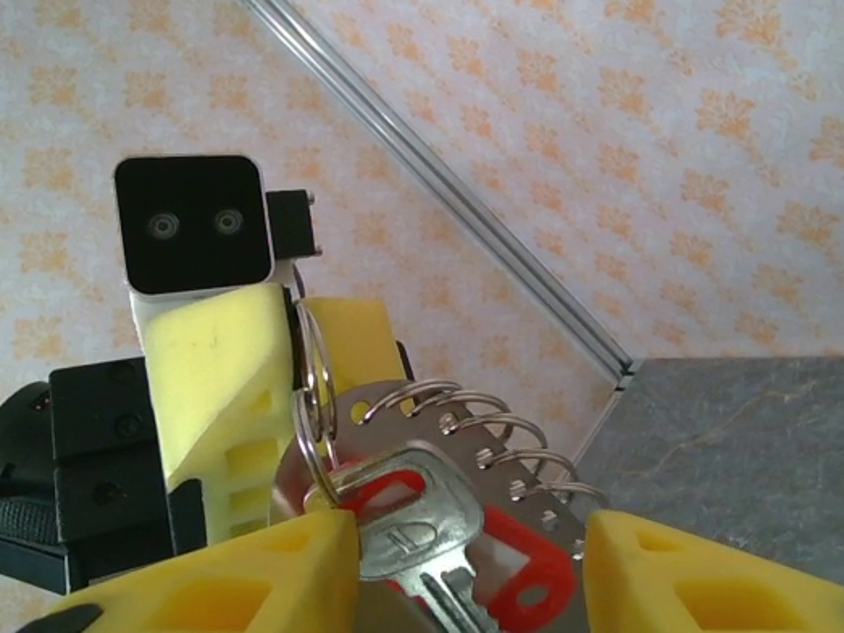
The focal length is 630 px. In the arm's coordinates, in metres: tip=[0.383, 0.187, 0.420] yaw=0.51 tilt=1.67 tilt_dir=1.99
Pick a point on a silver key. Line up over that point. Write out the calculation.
Silver key: at (412, 544)
Spot straight below the gripper: (503, 565)
Offset right in the image: about -0.006 m
Offset up in the image: about -0.001 m
Image right, in the arm's axes = (cos(yaw), sin(yaw)) = (cos(0.51), sin(0.51)) = (0.873, 0.488)
Image up, in the arm's axes = (-sin(yaw), cos(yaw)) = (-0.488, 0.873)
Move = offset right * image right + offset up * image up = -0.006 * (0.873, 0.488) + (-0.001) * (-0.488, 0.873) = (-0.005, -0.004) m
New position = tip + move = (0.383, 0.187) + (-0.005, -0.004) = (0.378, 0.183) m
Length of the move = sqrt((-0.005)^2 + (-0.004)^2) = 0.006 m
Lined up before moving (within 0.02 m)? 0.006 < 0.02, so yes
